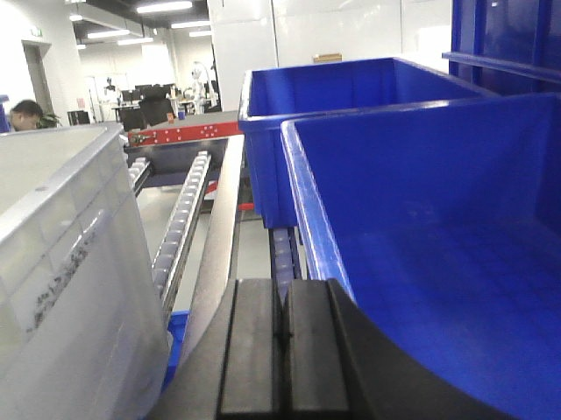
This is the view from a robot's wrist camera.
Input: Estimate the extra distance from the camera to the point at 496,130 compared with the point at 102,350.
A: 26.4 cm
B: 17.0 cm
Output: A: 26.4 cm
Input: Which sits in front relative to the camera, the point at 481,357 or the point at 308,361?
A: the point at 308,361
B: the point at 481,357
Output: A: the point at 308,361
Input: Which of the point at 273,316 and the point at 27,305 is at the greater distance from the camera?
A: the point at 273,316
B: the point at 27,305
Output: B: the point at 27,305
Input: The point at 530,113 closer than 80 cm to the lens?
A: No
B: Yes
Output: B: Yes
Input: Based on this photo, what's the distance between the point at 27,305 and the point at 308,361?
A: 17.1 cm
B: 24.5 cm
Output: A: 17.1 cm
